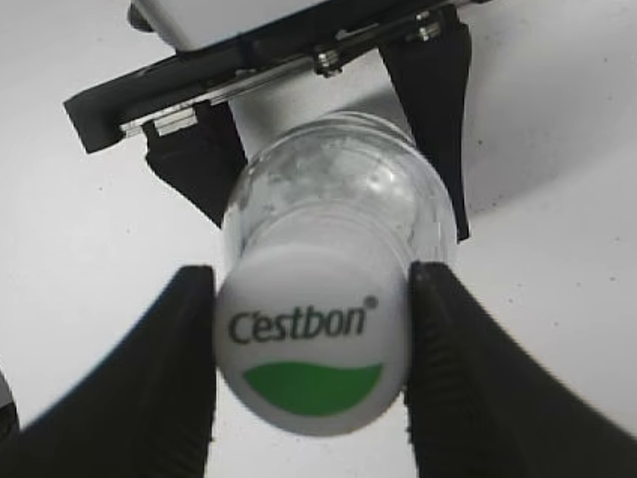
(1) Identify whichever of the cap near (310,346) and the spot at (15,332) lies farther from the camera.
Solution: The spot at (15,332)
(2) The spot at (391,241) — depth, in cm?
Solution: 12.0 cm
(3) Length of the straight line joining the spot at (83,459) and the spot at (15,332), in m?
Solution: 0.271 m
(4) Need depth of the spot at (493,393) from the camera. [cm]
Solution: 8.3 cm
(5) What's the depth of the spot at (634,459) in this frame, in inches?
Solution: 2.8 in
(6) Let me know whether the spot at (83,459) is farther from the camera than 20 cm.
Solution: No
